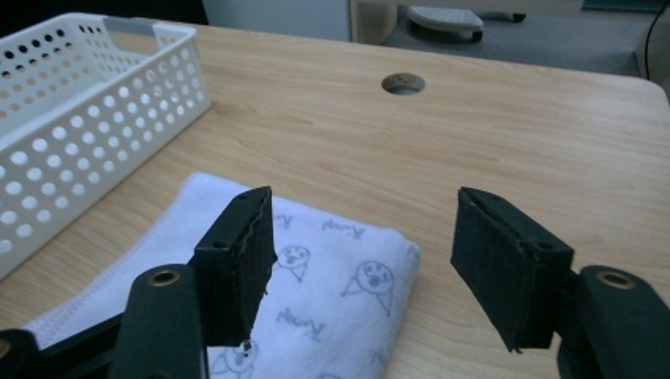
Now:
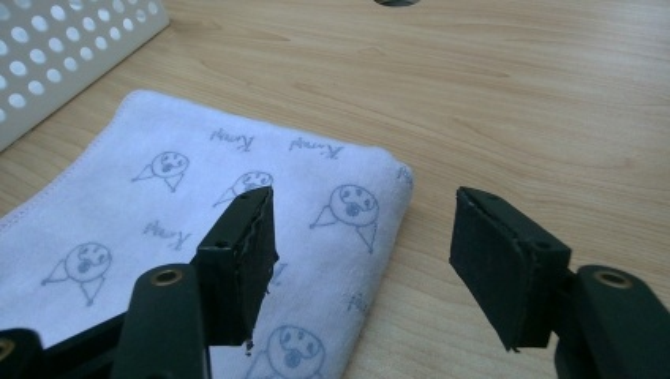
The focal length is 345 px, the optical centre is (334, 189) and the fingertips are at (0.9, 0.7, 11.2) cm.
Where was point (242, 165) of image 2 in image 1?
[283, 240]
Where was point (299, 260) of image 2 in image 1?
[334, 322]
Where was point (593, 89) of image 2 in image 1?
[567, 173]
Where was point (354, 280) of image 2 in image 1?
[376, 338]
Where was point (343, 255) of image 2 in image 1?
[368, 317]
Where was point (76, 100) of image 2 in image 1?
[136, 173]
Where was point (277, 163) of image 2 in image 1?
[313, 240]
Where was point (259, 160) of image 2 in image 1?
[298, 237]
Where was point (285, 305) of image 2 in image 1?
[324, 358]
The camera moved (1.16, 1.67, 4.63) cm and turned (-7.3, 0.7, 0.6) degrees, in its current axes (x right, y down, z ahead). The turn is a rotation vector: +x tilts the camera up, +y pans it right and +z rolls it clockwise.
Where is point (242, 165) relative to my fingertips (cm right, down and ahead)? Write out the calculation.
Same point in image 1: (283, 240)
Lens distortion: small
Without the rotation = (283, 240) rotated by (7.3, -0.7, -0.6) degrees = (280, 196)
Shift in x = 280 - 242 = 38 px
Pixels from centre = 280 - 334 = -54 px
Depth = (focal length * move right - pixels from centre * move ahead) / shift = (345 * 1.16 - (-54) * 4.63) / 38 = (400.2 - (-250.02)) / 38 = 650.22 / 38 = 17.1 cm
Right of the camera = (x - centre x) * depth / focal length = (242 - 334) * 17.1 / 345 = -4.6 cm
Down from the camera = (y - centre y) * depth / focal length = (165 - 189) * 17.1 / 345 = -1.2 cm
From the fingertips = (right, down, depth) - fingertips = (-4.6, -1.2, 17.1) - (0.9, 0.7, 11.2) = (-5.5, -1.9, 5.9) cm
Between the fingers? no
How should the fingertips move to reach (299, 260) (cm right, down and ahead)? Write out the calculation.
Same point in image 1: (334, 322)
Lens distortion: small
Without the rotation = (334, 322) rotated by (7.3, -0.7, -0.6) degrees = (331, 274)
Shift in x = 331 - 299 = 32 px
Pixels from centre = 331 - 334 = -3 px
Depth = (focal length * move right - pixels from centre * move ahead) / shift = (345 * 1.16 - (-3) * 4.63) / 32 = (400.2 - (-13.89)) / 32 = 414.09 / 32 = 12.9 cm
Right of the camera = (x - centre x) * depth / focal length = (299 - 334) * 12.9 / 345 = -1.3 cm
Down from the camera = (y - centre y) * depth / focal length = (260 - 189) * 12.9 / 345 = 2.7 cm
From the fingertips = (right, down, depth) - fingertips = (-1.3, 2.7, 12.9) - (0.9, 0.7, 11.2) = (-2.2, 2.0, 1.7) cm
Between the fingers? no
